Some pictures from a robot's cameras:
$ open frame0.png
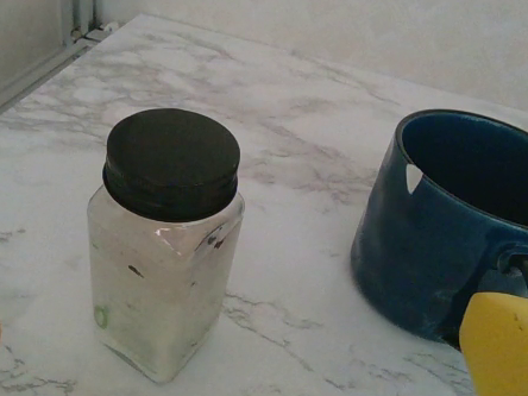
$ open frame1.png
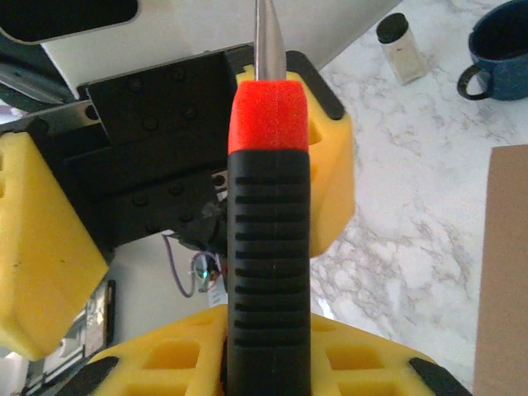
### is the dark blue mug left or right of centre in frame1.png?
right

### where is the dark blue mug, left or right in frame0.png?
right

